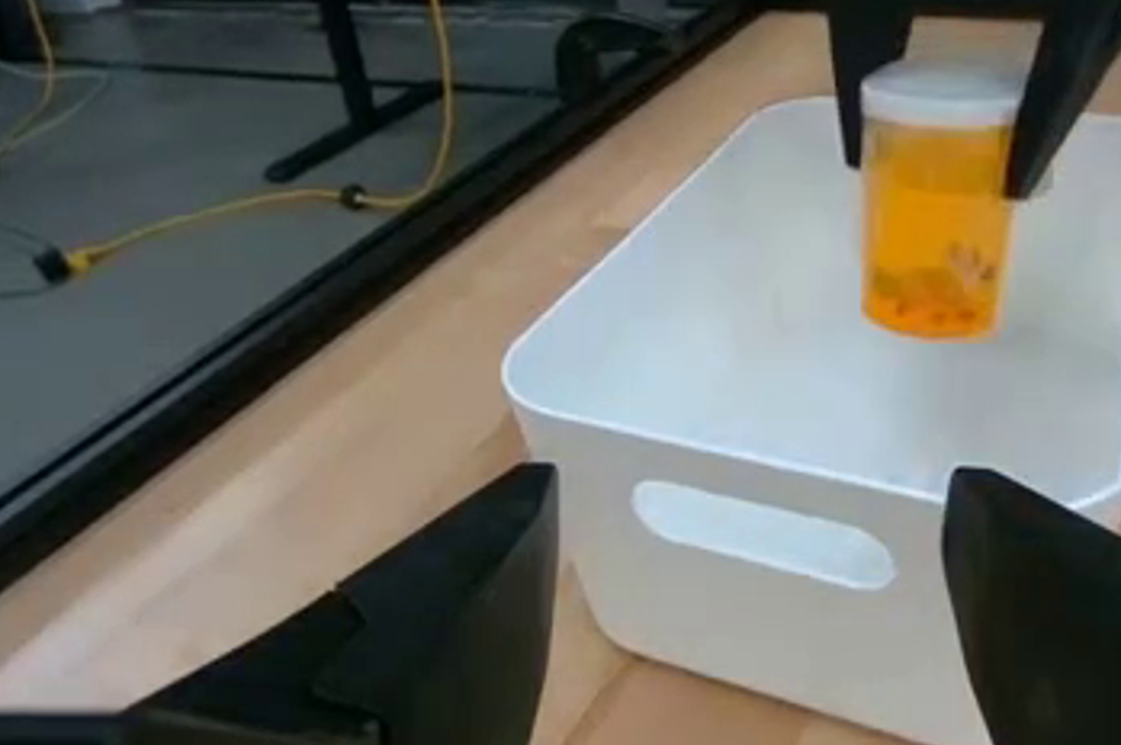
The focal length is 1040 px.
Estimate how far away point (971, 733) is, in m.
0.23
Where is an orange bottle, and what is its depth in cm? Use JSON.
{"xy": [936, 107], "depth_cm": 26.2}
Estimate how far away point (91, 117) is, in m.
3.53
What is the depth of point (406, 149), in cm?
295.6
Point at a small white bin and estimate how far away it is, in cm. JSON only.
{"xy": [714, 473], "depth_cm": 21.1}
